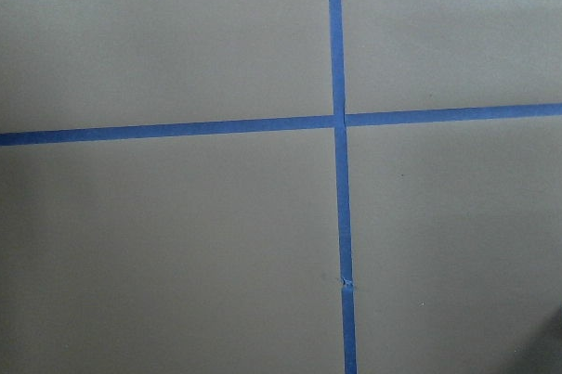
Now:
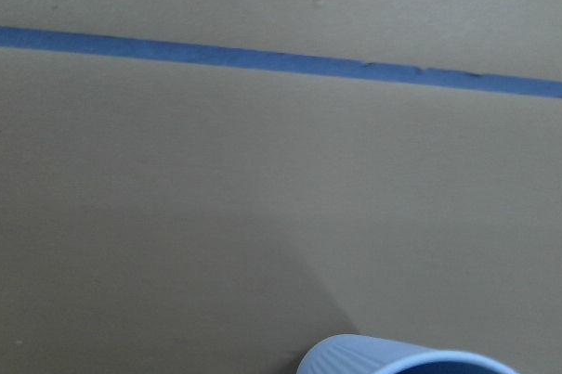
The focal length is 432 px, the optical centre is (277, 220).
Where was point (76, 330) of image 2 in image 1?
[454, 295]
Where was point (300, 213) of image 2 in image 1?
out of view
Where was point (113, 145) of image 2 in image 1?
[469, 175]
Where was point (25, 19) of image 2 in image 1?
[411, 104]
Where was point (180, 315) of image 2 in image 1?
[518, 280]
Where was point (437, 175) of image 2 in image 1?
out of view
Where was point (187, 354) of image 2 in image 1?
[524, 304]
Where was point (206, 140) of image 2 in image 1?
[527, 165]
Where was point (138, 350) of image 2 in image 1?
[493, 304]
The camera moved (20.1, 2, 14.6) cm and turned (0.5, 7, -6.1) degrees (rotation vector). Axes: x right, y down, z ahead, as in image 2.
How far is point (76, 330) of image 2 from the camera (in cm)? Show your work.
Match in image 1: (454, 295)
Lens distortion: small
With the camera's turn undone = (454, 295) rotated by (-0.5, -7, 6.1) degrees = (387, 311)
Disparity in x = 387 − 76 = 311 px
Pixels from centre = 387 − 277 = 110 px
Depth = (focal length × move right − pixels from centre × move ahead) / disparity = (432 × 20.1 − 110 × 14.6) / 311 = (8683.2 − 1606) / 311 = 7077.2 / 311 = 22.8 cm
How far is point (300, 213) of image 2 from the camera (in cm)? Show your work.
Match in image 1: out of view, so can't triangulate
Depth by eye ≈ 23.8 cm
